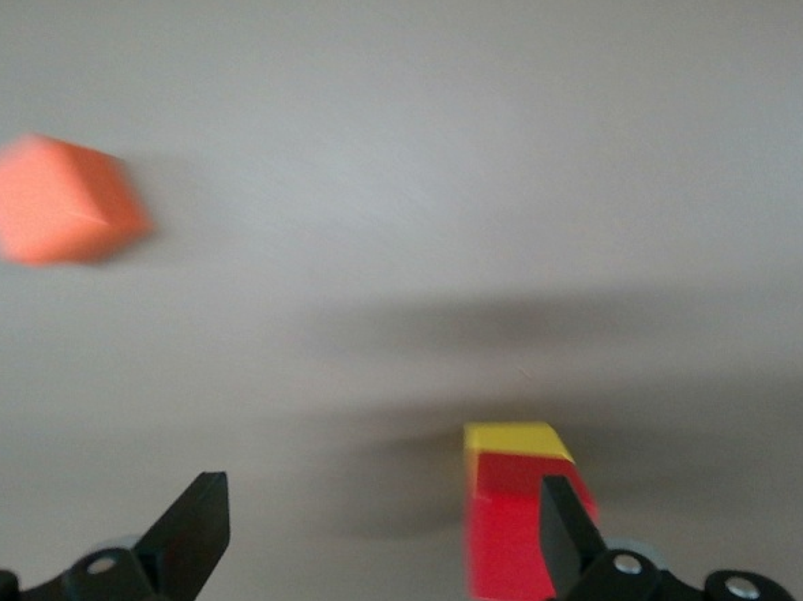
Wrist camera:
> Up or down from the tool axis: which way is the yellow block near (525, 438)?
down
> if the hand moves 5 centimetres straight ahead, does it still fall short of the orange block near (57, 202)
yep
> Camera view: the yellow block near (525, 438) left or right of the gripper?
right
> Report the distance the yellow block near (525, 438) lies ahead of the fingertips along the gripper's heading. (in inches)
4.8 inches
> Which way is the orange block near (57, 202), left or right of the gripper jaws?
left
